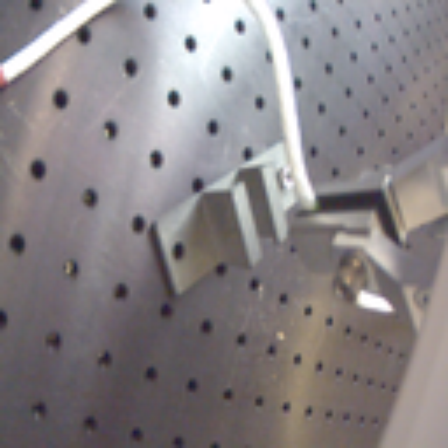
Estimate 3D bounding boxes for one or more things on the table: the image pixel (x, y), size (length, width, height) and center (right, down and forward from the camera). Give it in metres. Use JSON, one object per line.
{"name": "gray metal bracket", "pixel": [225, 222], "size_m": [0.091, 0.031, 0.030], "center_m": [0.011, -0.005, 0.191]}

